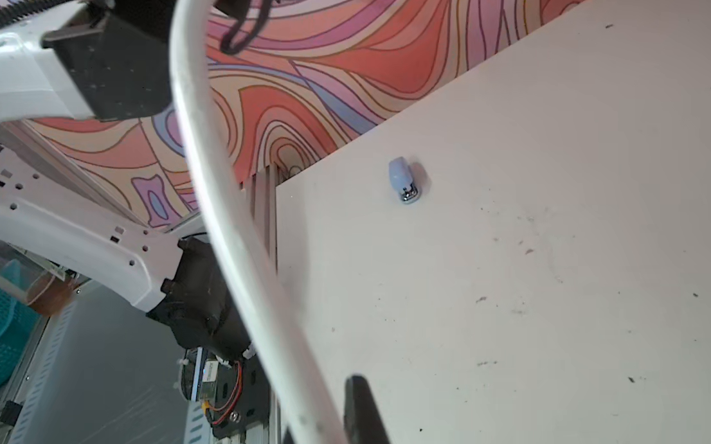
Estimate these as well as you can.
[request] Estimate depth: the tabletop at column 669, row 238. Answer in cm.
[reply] 38.3 cm
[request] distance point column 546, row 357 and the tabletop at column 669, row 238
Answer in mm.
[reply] 140 mm
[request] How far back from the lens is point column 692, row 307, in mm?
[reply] 351 mm
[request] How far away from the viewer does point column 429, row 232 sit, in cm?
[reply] 50.9 cm
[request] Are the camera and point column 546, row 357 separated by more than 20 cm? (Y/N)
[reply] Y
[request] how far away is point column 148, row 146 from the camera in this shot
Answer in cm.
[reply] 69.6 cm
